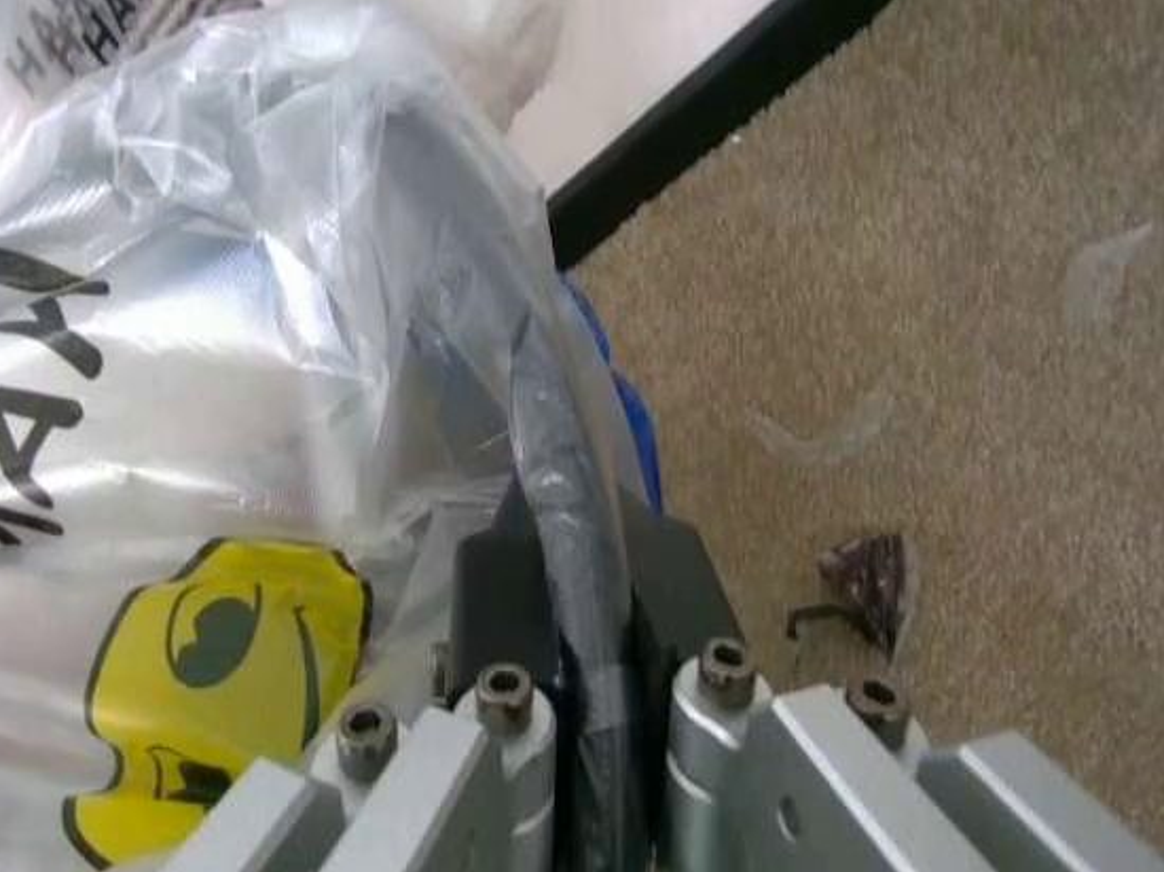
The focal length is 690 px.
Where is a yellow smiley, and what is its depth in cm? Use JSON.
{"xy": [225, 661], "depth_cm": 13.9}
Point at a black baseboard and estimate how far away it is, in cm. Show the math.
Location: (682, 136)
Endpoints: (684, 80), (729, 134)
Size in the image = √((729 - 684)² + (134 - 80)²) = 70 px
Real size ≈ 4.3 cm
Depth = focal length × real size / size in the image = 690 × 4.3 / 70 = 42.4 cm
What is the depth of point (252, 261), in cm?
14.0
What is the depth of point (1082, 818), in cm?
6.7
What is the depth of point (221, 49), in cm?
12.6
